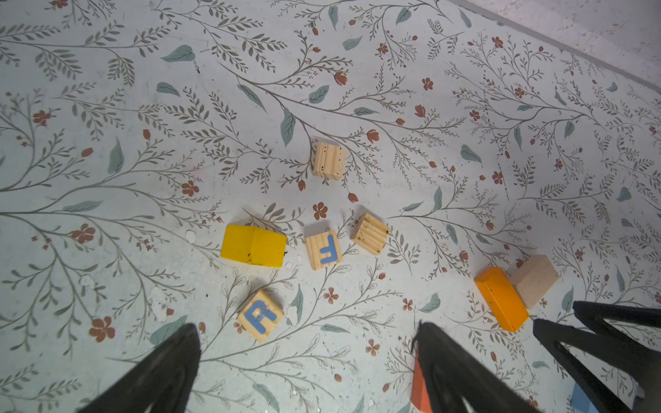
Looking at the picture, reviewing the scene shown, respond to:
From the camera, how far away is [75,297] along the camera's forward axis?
7.50 inches

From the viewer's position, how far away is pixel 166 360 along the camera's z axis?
0.07 m

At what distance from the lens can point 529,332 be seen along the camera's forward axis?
26.7 cm

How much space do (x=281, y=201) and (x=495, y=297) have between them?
0.25 meters

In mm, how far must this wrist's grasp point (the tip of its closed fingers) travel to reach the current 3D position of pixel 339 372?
162

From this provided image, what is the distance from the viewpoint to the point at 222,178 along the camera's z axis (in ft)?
0.75

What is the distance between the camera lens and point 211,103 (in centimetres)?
24.0

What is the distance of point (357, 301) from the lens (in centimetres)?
23.4

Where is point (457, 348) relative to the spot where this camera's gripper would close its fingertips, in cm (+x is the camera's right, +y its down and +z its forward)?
(4.8, -0.8, -2.0)

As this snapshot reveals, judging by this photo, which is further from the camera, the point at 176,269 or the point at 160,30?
the point at 160,30

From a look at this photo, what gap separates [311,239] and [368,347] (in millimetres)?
116

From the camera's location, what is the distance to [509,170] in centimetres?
30.0

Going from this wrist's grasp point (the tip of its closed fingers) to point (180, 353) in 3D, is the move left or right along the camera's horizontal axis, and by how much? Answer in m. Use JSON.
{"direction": "left", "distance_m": 0.044}

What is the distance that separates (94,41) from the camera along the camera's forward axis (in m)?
0.23

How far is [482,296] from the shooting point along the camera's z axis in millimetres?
262

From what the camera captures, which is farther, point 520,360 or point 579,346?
point 520,360

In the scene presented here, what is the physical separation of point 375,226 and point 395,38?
0.774ft

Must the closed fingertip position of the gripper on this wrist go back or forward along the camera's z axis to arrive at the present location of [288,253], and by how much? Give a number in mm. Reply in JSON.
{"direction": "forward", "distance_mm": 136}

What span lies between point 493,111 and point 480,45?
9.5 centimetres

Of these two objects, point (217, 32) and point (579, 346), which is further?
point (217, 32)

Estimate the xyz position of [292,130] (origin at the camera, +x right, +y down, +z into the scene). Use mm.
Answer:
(-20, -75, 253)

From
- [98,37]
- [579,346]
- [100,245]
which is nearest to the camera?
[579,346]

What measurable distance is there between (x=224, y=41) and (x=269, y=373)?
1.042 feet

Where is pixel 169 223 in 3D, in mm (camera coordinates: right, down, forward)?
(-130, 16, 214)

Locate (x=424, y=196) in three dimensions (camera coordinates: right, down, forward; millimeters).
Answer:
(132, -8, 270)

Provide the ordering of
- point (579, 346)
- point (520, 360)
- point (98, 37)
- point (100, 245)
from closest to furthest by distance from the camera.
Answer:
1. point (579, 346)
2. point (100, 245)
3. point (98, 37)
4. point (520, 360)

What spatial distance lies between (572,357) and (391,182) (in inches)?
7.41
